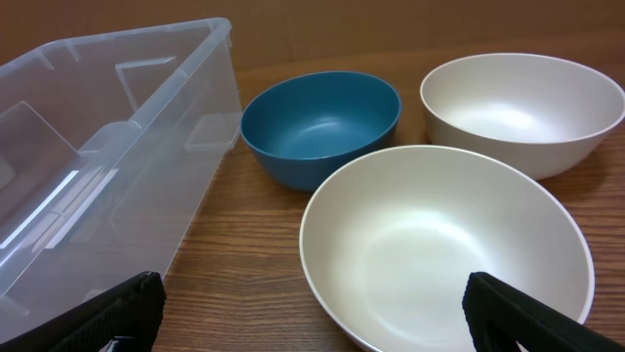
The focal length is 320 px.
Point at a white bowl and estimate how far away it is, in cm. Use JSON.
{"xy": [426, 214], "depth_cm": 27.4}
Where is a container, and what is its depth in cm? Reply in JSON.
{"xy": [120, 106], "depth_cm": 48.5}
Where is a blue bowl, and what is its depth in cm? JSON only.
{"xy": [322, 118], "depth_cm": 40.7}
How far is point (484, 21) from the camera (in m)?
0.53
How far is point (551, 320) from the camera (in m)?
0.06
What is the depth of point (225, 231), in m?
0.31
